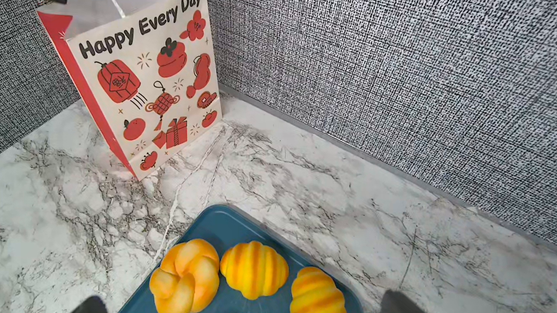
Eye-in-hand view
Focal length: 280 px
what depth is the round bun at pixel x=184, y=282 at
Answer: Approximately 0.371 m
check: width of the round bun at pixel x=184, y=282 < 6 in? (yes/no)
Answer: Yes
